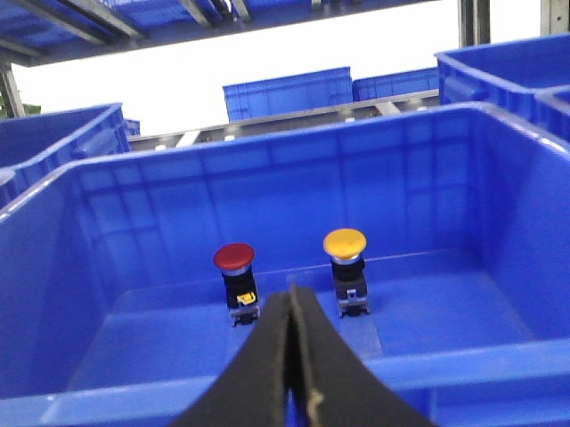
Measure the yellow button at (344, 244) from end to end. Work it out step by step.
Real size ≈ 3.8 cm
Opposite edges: (323, 244), (366, 244)
Size in the image = 366 − 323 = 43 px
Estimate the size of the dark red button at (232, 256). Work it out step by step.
Real size ≈ 3.8 cm
Opposite edges: (214, 256), (253, 256)
Size in the image = 253 − 214 = 39 px
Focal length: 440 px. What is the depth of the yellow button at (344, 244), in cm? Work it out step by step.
Distance from the camera = focal length × real size ÷ size in the image = 440 × 3.8 ÷ 43 = 38.9 cm
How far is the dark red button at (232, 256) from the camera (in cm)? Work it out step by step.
Distance from the camera = focal length × real size ÷ size in the image = 440 × 3.8 ÷ 39 = 42.9 cm
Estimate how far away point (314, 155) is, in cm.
44.4
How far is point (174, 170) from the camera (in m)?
0.452
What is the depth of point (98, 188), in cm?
46.1
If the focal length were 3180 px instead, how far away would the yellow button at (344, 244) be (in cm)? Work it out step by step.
Distance from the camera = focal length × real size ÷ size in the image = 3180 × 3.8 ÷ 43 = 281.0 cm
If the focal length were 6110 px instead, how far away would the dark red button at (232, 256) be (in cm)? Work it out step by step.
Distance from the camera = focal length × real size ÷ size in the image = 6110 × 3.8 ÷ 39 = 595.3 cm
